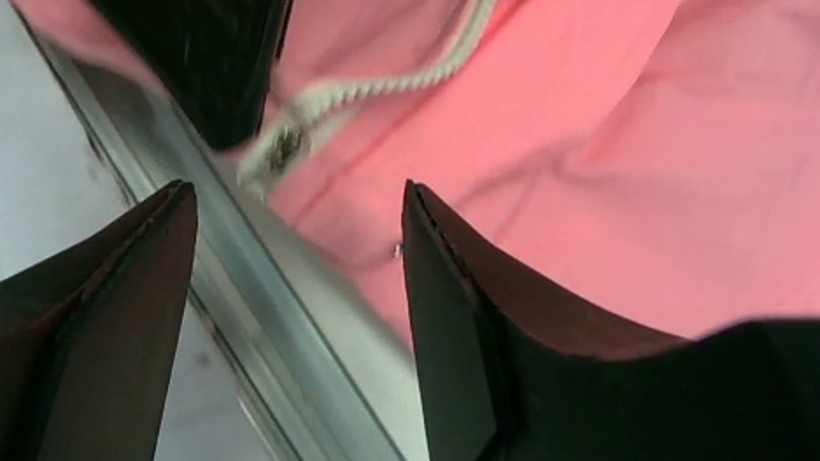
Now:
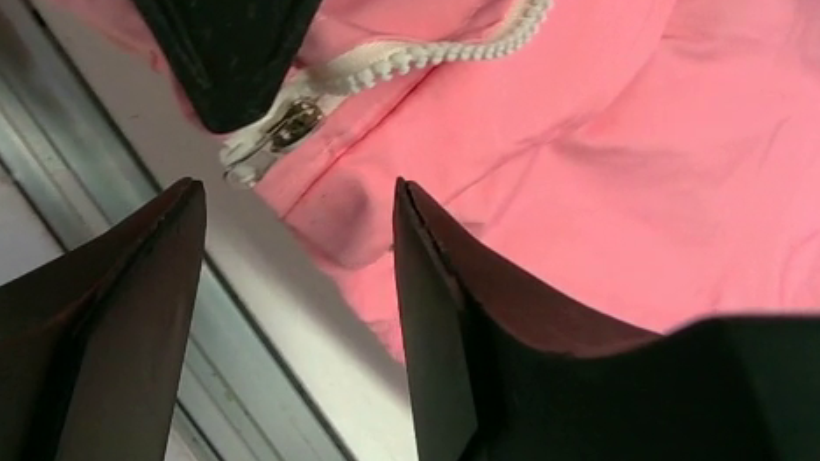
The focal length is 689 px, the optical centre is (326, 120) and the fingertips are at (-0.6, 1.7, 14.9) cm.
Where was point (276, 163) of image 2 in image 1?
[279, 181]
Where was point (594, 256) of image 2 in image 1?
[601, 275]
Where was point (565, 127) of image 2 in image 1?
[546, 155]
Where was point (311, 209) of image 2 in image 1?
[316, 220]
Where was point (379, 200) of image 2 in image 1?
[376, 214]
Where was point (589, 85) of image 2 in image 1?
[565, 117]
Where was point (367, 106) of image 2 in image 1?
[356, 136]
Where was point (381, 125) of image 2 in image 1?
[370, 153]
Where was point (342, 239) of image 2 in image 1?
[348, 246]
